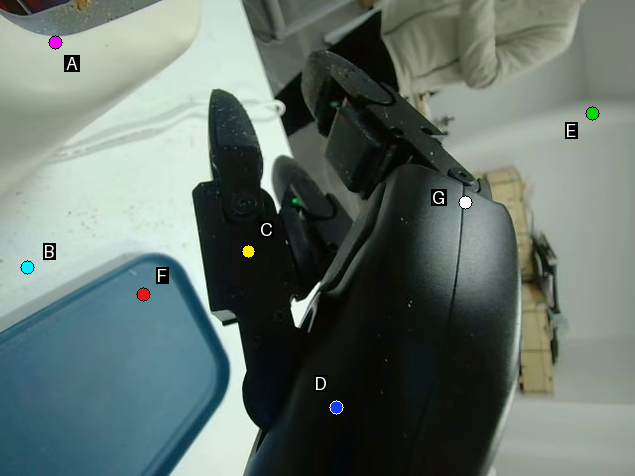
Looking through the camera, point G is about 76 mm away.
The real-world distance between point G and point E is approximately 2909 mm.
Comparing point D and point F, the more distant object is point F.
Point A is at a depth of 80 mm.
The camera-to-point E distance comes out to 2041 mm.
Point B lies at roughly 191 mm from the camera.
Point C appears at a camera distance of 78 mm.
